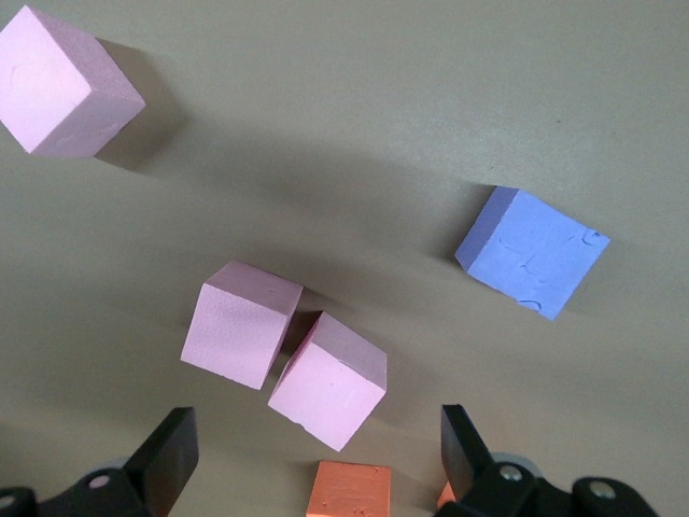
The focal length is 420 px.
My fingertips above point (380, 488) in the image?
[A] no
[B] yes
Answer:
[B] yes
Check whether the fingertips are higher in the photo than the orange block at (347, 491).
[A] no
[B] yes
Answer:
[B] yes
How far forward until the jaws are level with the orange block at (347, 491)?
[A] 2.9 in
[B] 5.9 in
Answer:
[B] 5.9 in
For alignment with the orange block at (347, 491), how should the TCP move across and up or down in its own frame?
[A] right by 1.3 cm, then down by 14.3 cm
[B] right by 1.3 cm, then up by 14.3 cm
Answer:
[A] right by 1.3 cm, then down by 14.3 cm
